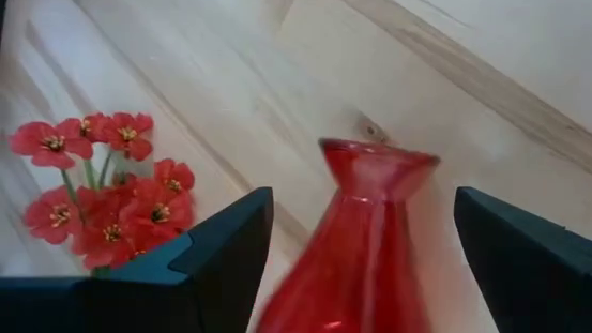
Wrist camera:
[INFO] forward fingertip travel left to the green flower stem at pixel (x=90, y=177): 14.9cm
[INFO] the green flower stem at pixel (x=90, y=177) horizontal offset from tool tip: left by 20.6cm
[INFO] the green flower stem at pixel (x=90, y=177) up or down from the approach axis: down
